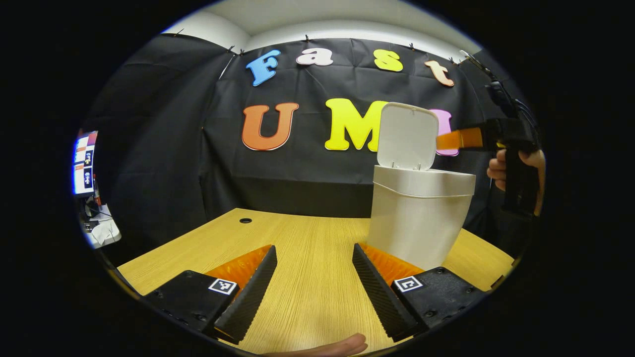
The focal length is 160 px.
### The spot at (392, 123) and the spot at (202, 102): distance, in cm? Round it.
About 90 cm, straight-line.

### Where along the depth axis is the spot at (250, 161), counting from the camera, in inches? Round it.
Approximately 28 in.

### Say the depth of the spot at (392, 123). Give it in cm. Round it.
Around 35 cm.

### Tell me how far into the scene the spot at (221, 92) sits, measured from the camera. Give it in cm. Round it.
Somewhere near 63 cm.

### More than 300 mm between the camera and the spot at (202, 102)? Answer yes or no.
Yes

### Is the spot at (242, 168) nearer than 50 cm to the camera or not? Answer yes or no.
No

